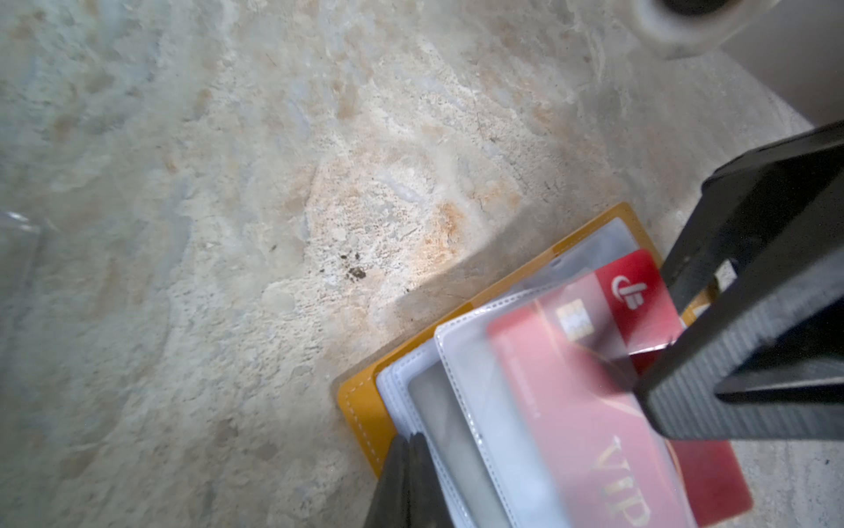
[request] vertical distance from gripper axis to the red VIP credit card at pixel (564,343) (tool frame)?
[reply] Up: 1.3 inches.
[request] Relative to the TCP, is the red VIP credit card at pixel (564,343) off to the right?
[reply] Yes.
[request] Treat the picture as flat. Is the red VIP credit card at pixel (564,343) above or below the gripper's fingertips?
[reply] Above.
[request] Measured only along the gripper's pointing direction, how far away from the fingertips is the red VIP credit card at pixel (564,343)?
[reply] 0.3 inches.
